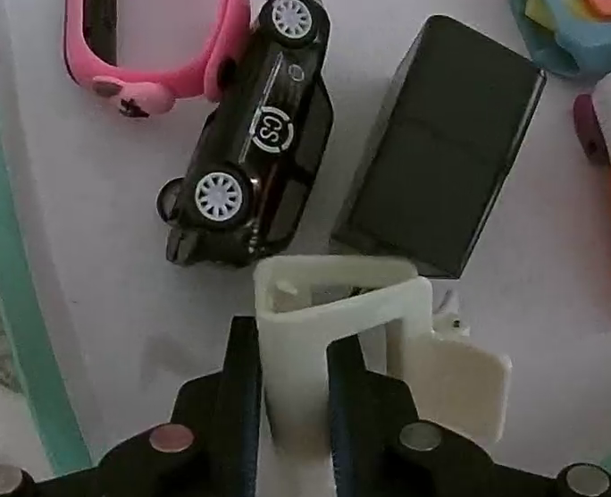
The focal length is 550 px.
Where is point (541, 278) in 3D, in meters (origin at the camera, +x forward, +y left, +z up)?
(0.148, -0.068, -0.010)

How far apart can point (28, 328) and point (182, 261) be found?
0.136ft

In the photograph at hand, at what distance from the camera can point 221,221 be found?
0.357 ft

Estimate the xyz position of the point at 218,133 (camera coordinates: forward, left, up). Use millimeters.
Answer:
(114, 19, 24)

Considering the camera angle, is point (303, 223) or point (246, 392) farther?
point (303, 223)

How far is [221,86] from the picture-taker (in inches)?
4.81

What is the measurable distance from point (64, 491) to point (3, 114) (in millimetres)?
103

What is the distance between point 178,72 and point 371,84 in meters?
0.055

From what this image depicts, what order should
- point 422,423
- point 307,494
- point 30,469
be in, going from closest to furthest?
point 422,423 → point 307,494 → point 30,469

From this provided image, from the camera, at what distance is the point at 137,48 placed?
0.470 feet

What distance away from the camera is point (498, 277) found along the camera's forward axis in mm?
146

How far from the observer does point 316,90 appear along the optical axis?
11.9 cm

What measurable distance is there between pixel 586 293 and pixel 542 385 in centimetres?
3.0

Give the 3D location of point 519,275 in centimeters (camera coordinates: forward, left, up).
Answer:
(14.7, -6.0, -0.9)

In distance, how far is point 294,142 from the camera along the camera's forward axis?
116 mm

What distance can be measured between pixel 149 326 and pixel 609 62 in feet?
0.502

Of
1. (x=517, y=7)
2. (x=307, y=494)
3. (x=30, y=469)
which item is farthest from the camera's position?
(x=517, y=7)

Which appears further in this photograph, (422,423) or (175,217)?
(175,217)

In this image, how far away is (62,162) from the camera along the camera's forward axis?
5.44 inches

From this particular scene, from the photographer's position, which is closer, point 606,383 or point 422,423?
point 422,423

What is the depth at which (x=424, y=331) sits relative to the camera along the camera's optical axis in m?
0.110

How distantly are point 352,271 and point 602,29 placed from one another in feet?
0.359

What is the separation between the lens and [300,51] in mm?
116
